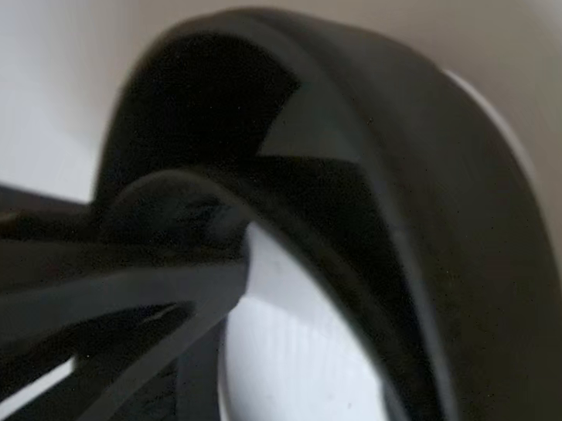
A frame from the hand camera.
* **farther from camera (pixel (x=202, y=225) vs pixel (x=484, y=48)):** pixel (x=202, y=225)
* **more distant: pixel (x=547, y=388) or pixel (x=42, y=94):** pixel (x=42, y=94)
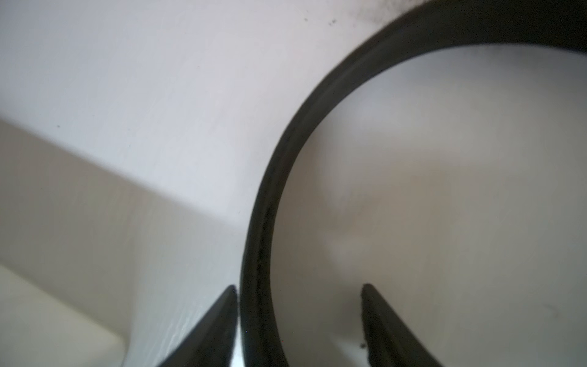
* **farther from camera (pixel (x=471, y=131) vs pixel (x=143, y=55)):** pixel (x=143, y=55)
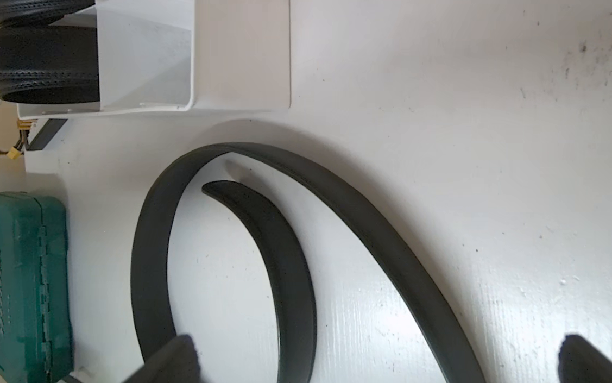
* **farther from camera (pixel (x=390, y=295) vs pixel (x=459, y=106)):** pixel (x=390, y=295)
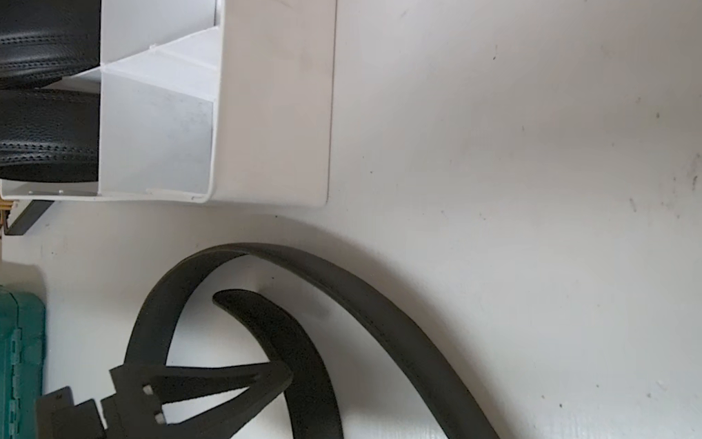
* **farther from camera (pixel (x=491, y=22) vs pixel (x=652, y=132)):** pixel (x=491, y=22)
